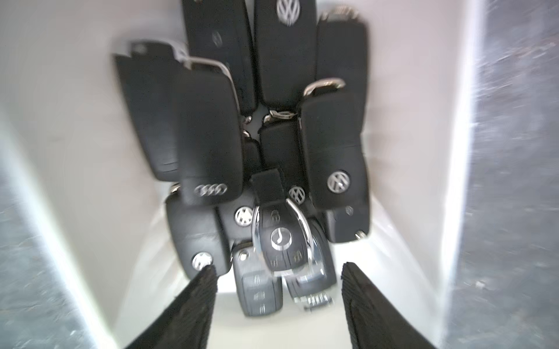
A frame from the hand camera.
### After a 2 centimeters push forward along its pointing axis, is the end effector still shy of the chrome-edged car key at (x=281, y=239)? Answer yes or no.
yes

